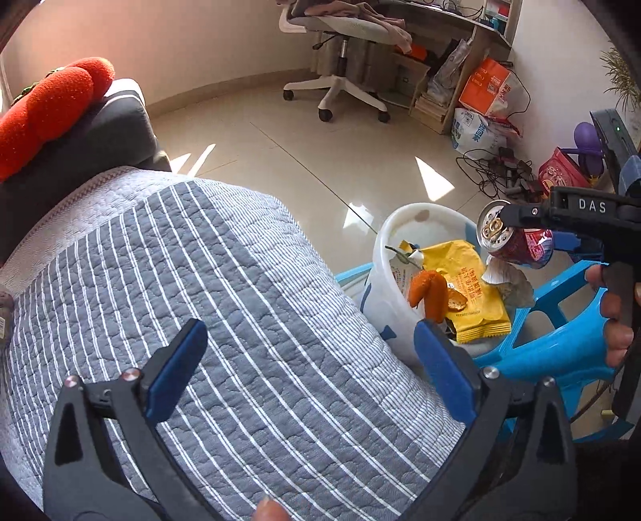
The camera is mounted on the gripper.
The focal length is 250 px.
> Kindly provide the distance between the surface at (326, 261) and the surface at (147, 181). Round it. Reply in plain English.
Estimated: 43 centimetres.
> Kindly provide the distance between the surface at (480, 167) and the surface at (319, 379). Round it. Reply in plain English.
Estimated: 126 centimetres.
> Kindly provide the distance between the surface at (410, 433) and the surface at (411, 241). Round it. Reply in plain English.
Estimated: 22 centimetres.
> Which is farther out, the surface at (147, 181) or the surface at (326, 261)? Reply in plain English.
That would be the surface at (326, 261).
